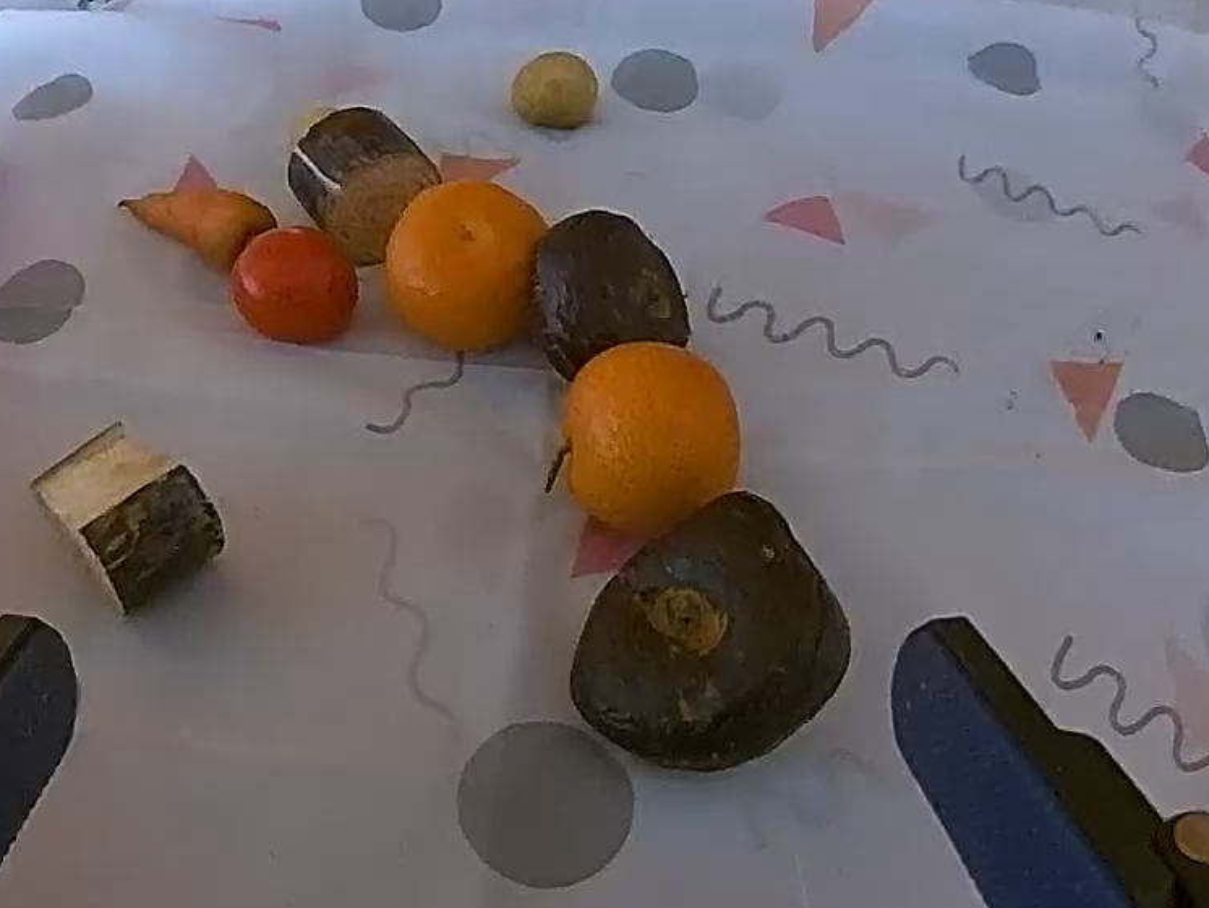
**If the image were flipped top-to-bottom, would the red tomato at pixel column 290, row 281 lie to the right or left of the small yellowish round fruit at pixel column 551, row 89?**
Left.

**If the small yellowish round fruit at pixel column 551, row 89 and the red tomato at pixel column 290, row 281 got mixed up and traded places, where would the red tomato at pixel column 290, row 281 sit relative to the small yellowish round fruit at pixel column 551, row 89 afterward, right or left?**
Right.

